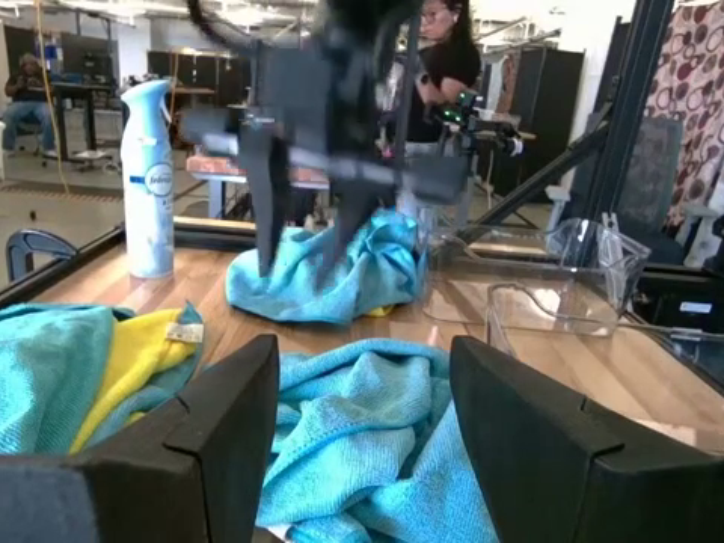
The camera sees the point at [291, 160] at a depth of 31 cm.
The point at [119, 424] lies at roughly 31 cm from the camera.
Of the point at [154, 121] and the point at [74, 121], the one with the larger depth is the point at [74, 121].
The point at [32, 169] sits 451 cm from the camera.
